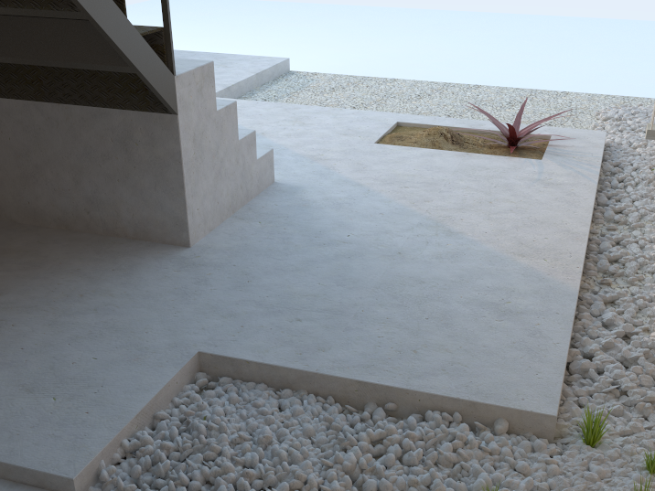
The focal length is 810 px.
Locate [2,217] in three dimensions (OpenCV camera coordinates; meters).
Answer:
(-1.52, -0.13, 3.85)

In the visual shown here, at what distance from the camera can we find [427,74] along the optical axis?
10.6m

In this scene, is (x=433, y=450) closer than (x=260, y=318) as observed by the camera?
Yes

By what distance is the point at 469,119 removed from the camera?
6.00 metres

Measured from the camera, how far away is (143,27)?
10.4 feet

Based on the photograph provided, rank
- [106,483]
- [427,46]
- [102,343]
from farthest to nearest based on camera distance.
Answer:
[427,46] > [102,343] > [106,483]

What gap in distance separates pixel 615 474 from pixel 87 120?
2503 mm

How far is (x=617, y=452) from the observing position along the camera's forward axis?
7.52ft

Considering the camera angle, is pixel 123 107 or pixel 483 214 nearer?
pixel 123 107

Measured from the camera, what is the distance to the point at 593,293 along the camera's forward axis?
333cm

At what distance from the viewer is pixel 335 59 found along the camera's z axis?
11534 mm

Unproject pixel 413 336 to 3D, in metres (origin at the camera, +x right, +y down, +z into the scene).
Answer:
(0.30, 0.32, 2.81)

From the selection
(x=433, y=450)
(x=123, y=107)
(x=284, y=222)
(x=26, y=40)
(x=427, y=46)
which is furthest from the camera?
(x=427, y=46)

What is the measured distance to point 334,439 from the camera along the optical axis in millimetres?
2409

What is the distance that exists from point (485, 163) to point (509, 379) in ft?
7.58

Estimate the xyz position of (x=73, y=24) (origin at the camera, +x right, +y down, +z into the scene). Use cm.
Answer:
(-91, -79, 303)

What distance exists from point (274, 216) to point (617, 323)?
166 centimetres

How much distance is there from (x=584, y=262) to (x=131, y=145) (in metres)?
2.01

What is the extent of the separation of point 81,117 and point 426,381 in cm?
191

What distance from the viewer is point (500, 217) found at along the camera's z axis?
12.7ft

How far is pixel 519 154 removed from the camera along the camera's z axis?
4.90 m

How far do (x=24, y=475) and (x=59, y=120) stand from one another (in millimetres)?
1798
